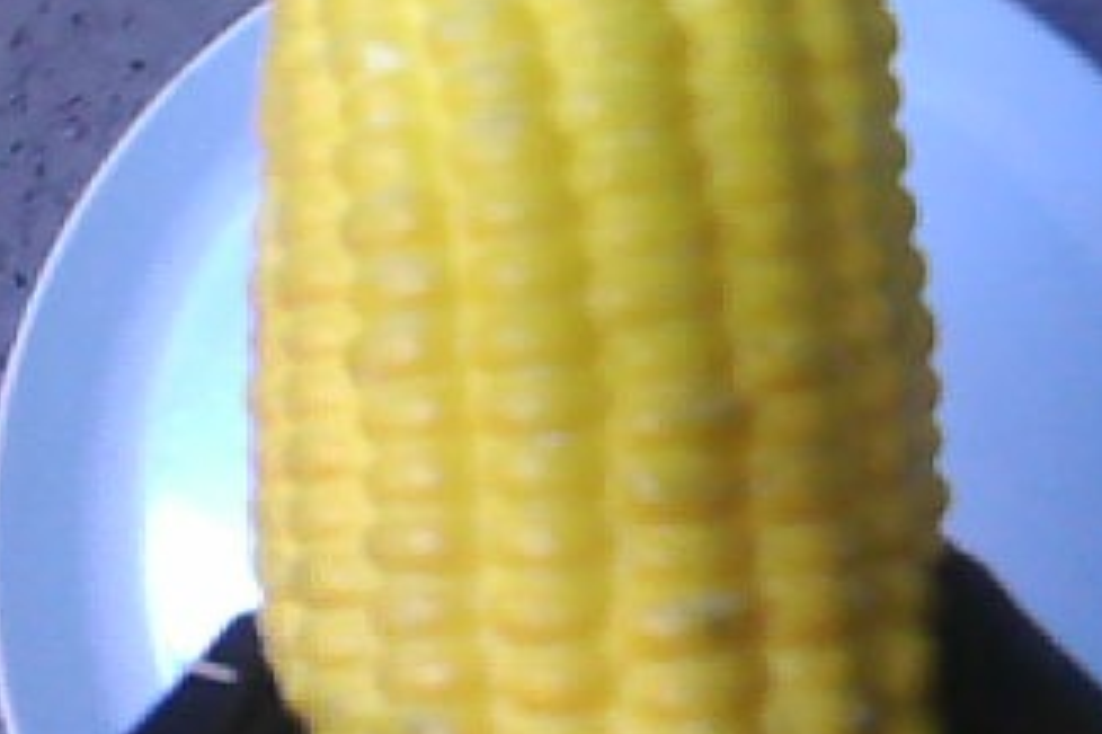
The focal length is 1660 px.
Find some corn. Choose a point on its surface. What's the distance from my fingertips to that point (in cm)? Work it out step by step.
Where the fingertips would meet: at (637, 729), depth ≈ 11.7 cm
Corn: at (600, 495), depth ≈ 8.6 cm
Ahead = object depth - fingertip depth = 8.6 - 11.7 = -3.1 cm
Right of the fingertips ≈ -0.3 cm
Down from the fingertips ≈ -2.0 cm
Total distance = √(ahead² + right² + down²) = √((-3.1)² + (-0.3)² + (-2.0)²) = 3.7 cm
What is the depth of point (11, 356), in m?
0.271
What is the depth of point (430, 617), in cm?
8.8
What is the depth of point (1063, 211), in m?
0.242
